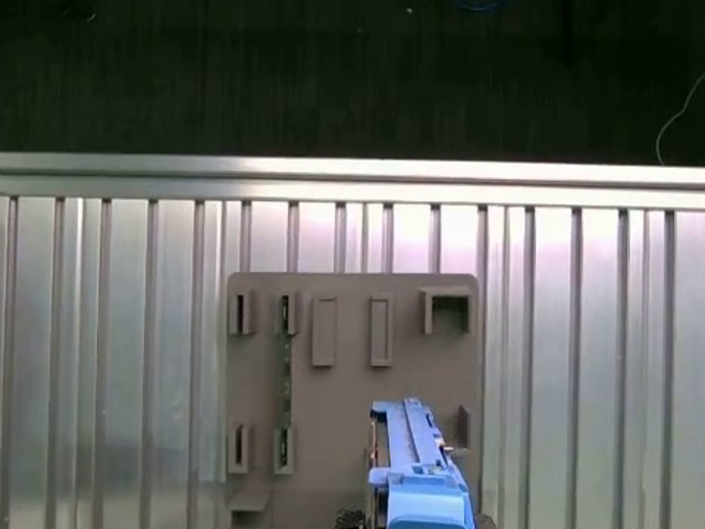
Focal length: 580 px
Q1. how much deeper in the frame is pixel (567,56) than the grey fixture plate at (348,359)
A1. Approximately 0.836 meters.

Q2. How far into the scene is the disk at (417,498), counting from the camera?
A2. Approximately 0.128 meters.

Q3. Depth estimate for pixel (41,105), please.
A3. Approximately 1.362 meters.

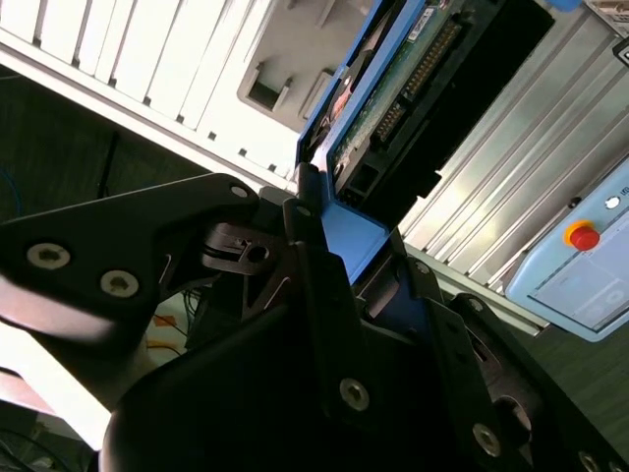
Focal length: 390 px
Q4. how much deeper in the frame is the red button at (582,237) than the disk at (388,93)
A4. Approximately 0.325 meters.

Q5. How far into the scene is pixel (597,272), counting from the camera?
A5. Approximately 0.517 meters.

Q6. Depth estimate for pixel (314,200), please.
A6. Approximately 0.136 meters.

